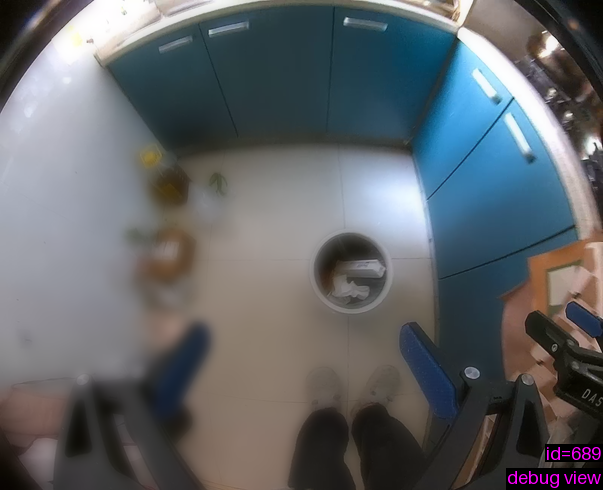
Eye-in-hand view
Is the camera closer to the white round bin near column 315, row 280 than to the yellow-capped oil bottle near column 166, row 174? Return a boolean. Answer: true
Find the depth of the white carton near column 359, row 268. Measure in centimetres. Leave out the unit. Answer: 70.4
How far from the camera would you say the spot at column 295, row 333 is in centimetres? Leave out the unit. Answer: 84.4
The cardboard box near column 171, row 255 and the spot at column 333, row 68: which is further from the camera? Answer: cardboard box near column 171, row 255
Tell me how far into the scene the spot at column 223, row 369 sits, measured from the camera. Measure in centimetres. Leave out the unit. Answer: 81.7
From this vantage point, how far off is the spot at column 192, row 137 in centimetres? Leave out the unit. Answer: 93.3
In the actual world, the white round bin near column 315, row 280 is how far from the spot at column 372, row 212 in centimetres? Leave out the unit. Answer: 47.2
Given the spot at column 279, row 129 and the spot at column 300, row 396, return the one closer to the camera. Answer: spot at column 300, row 396
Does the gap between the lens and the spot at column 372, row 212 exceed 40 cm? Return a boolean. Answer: true
